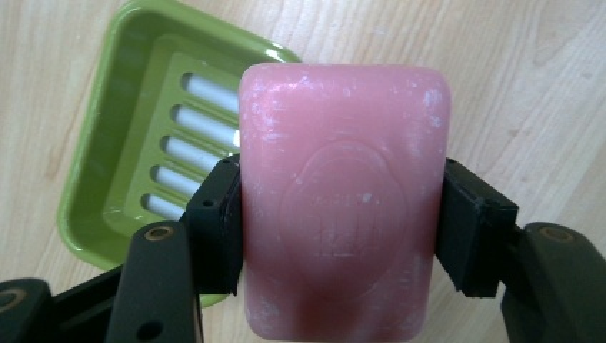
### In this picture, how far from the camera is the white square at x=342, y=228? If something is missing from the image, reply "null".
null

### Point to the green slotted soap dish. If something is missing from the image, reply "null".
x=113, y=177

